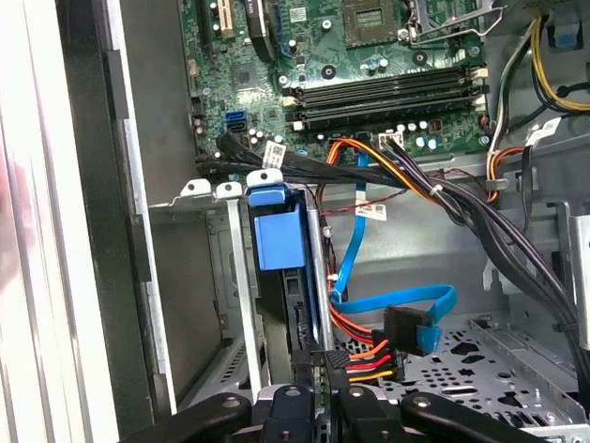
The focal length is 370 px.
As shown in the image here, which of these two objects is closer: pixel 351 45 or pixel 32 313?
pixel 351 45

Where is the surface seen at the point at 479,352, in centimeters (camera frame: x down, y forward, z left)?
(9.6, 27.1, -13.6)

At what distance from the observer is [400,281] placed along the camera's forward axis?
1.090ft

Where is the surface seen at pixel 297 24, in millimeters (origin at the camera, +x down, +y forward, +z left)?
(-167, 315, -2)

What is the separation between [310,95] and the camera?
309 millimetres

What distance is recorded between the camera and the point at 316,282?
190mm

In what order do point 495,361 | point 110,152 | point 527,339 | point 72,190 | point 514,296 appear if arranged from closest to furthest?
point 110,152 → point 495,361 → point 527,339 → point 514,296 → point 72,190

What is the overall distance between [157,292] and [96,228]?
40mm

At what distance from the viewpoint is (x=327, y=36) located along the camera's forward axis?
0.313 m

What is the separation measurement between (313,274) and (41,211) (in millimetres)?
310

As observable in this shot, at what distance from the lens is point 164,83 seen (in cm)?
26.5

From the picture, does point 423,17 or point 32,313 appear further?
point 32,313

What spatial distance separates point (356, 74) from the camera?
31.2cm

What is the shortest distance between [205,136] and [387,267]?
7.76 inches

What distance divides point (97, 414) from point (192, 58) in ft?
1.152

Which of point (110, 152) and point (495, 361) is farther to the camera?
point (495, 361)

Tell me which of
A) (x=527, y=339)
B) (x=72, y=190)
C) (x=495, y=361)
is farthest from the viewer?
(x=72, y=190)

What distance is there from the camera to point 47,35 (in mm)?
355

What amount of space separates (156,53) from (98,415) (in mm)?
340

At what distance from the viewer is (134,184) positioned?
6.84 inches

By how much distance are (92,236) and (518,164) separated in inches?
10.59

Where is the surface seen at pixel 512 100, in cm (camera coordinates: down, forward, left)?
(-10.1, 30.9, -18.2)

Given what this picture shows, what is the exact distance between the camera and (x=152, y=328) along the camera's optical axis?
17.6cm
